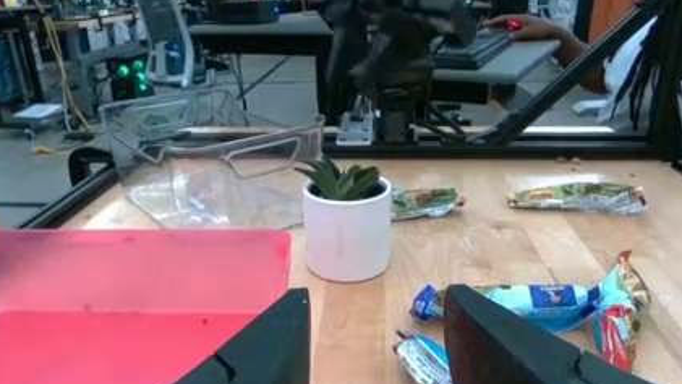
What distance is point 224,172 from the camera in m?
0.58

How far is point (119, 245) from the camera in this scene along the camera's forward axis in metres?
0.39

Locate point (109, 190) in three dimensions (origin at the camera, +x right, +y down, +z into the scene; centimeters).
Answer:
(-29.3, -0.2, 65.3)

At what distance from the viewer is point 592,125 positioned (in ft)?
2.69

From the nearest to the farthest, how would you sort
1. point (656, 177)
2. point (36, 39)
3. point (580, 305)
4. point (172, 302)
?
point (580, 305) < point (172, 302) < point (656, 177) < point (36, 39)

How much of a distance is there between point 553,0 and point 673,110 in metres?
5.30

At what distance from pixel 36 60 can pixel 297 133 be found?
495.7 centimetres

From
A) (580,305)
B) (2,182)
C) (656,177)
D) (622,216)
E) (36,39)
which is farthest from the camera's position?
(36,39)

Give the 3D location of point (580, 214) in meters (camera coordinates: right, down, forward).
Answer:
(0.253, 0.025, 0.561)

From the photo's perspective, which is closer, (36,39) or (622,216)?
(622,216)

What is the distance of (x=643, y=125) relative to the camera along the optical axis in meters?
0.78

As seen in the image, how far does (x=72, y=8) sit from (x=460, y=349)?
530.9 centimetres

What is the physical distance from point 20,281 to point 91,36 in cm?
526.3

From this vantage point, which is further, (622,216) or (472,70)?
(472,70)

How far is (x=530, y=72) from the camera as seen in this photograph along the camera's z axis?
1077 millimetres

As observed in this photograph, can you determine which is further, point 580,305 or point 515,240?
point 515,240

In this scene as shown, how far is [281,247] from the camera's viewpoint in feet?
1.24

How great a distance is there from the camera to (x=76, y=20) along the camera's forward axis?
450.4cm

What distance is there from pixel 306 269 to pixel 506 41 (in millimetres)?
1060

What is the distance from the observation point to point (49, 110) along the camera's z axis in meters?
4.35

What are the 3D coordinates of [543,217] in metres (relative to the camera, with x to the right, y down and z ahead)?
(0.211, 0.028, 0.554)

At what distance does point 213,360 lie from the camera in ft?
0.23

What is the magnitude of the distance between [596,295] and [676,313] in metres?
0.07
